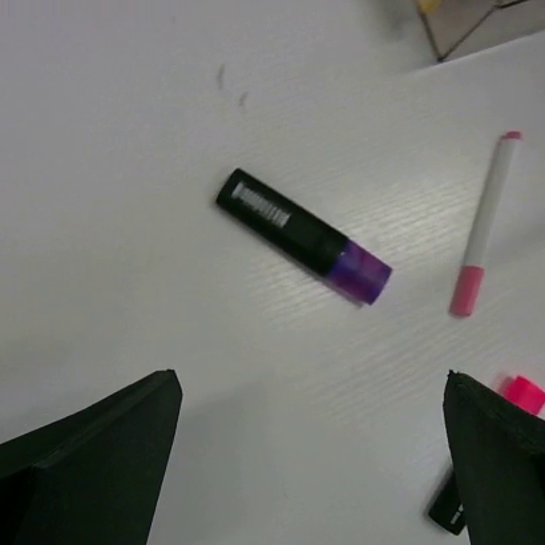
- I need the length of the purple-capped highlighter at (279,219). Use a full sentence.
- From one end to the other, the purple-capped highlighter at (279,219) is roughly 0.103 metres.
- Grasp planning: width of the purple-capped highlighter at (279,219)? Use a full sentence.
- The physical width of the purple-capped highlighter at (279,219) comes out to 0.026 metres.
